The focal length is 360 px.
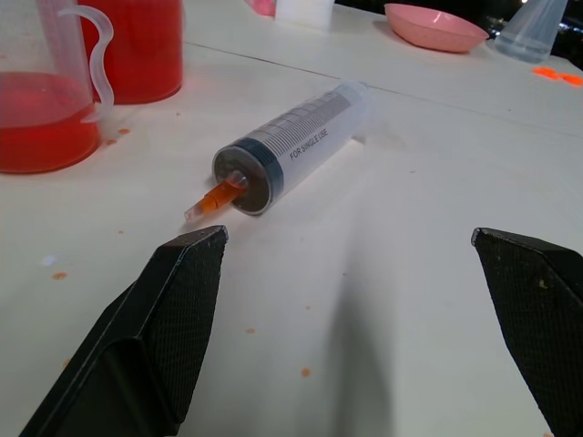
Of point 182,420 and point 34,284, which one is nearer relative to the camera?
point 182,420

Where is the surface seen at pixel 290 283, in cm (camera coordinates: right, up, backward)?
(0.3, -3.1, -17.1)

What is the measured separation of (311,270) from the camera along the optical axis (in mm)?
180

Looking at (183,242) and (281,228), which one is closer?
(183,242)

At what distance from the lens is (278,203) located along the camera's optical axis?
21.7 centimetres

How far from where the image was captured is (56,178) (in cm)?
19.7

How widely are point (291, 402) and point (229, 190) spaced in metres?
0.105

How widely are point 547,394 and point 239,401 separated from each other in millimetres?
94

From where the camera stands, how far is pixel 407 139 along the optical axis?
0.321m

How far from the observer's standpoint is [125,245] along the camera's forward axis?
0.170m

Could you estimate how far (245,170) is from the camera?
0.190 meters

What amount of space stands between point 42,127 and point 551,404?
228 millimetres

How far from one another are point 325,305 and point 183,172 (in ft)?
0.400

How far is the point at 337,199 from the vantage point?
0.233 m

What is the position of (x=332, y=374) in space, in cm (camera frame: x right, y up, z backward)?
(1.9, -6.2, -14.1)

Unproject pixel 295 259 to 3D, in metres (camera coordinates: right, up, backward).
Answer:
(0.006, -0.021, -0.184)

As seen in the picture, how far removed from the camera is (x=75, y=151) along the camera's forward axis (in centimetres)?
20.4

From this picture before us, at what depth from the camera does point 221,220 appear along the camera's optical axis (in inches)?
7.69

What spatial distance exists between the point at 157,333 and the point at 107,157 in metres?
0.191

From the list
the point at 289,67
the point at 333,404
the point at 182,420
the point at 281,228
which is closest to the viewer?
the point at 182,420

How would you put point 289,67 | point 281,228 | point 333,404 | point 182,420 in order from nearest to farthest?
point 182,420 < point 333,404 < point 281,228 < point 289,67

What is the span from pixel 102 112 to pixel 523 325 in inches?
9.13
